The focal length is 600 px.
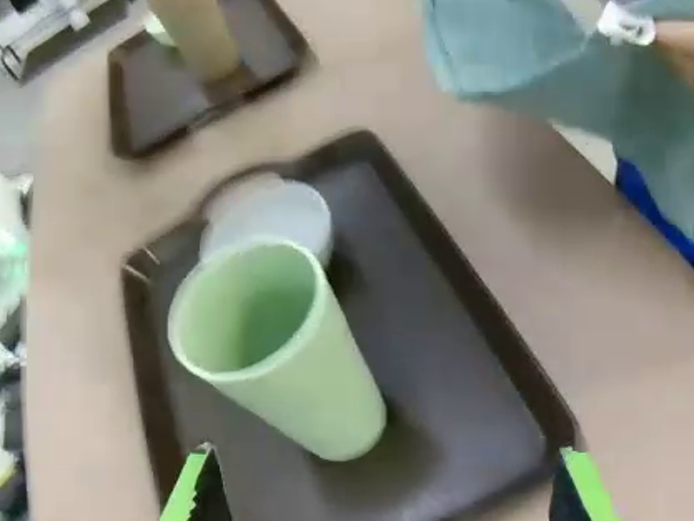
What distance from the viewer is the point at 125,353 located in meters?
0.547

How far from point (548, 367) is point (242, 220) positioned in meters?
0.285

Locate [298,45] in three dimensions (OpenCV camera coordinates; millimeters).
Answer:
(-64, -279, 751)

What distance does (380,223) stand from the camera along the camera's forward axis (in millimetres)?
530

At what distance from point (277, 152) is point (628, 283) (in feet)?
1.286

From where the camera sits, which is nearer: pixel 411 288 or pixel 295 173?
pixel 411 288

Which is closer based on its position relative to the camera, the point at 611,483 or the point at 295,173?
the point at 611,483

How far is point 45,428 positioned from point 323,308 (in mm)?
393

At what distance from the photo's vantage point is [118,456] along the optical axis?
47.7 cm

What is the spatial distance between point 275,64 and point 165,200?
241 mm

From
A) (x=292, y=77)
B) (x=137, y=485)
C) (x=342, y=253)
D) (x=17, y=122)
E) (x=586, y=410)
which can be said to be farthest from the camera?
(x=17, y=122)

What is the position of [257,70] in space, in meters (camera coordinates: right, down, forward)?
(-0.120, -0.251, 0.769)

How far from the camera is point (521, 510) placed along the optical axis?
0.348 m

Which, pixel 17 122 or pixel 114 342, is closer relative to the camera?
pixel 114 342

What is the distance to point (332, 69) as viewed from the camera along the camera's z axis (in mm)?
716

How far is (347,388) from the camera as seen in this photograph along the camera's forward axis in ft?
1.113

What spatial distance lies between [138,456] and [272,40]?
584mm

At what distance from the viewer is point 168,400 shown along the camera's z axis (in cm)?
48.7

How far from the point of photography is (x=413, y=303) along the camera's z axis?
46.7cm

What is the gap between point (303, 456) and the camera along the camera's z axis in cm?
41.7

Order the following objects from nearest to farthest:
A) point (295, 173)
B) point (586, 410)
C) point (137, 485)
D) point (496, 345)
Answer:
1. point (586, 410)
2. point (496, 345)
3. point (137, 485)
4. point (295, 173)

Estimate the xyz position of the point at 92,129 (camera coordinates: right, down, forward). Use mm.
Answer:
(-389, -203, 854)

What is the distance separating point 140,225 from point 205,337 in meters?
0.367
